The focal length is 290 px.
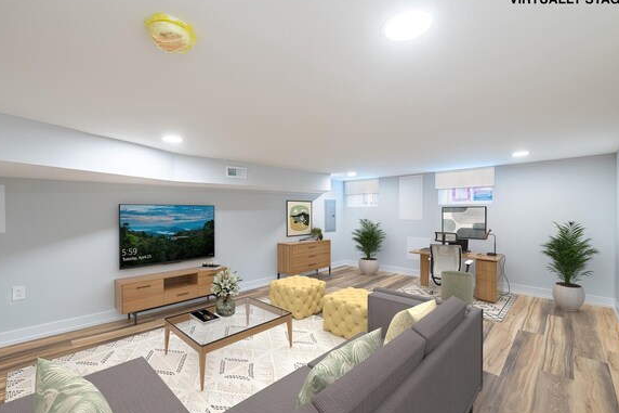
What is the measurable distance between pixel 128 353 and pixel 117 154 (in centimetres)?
207

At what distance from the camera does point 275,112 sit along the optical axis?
7.72 ft

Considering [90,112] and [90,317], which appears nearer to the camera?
[90,112]

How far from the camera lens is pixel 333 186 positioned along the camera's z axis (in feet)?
24.3

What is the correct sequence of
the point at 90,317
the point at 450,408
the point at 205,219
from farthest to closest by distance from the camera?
the point at 205,219
the point at 90,317
the point at 450,408

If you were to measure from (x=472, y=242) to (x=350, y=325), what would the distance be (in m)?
3.63

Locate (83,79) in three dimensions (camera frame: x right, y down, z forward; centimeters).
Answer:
(-135, -75, 170)

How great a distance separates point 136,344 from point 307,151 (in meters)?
3.00

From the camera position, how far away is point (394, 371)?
123 cm

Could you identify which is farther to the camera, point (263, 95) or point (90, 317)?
point (90, 317)

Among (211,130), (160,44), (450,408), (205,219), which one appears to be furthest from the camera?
(205,219)

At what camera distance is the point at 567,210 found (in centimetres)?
469

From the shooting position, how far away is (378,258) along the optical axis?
695 centimetres

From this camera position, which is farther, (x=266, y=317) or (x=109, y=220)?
(x=109, y=220)

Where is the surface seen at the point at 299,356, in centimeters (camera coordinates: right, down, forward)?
(-11, 151, 286)

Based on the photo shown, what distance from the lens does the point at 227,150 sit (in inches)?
144

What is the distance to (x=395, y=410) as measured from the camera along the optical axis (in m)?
1.10

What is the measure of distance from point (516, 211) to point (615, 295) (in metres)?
1.67

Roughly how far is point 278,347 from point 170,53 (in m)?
2.77

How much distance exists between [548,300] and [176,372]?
5.40 meters

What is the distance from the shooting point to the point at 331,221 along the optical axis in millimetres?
7257

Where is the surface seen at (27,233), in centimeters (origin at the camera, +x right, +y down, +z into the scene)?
(-317, 31, 313)

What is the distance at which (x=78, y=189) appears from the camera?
350 cm
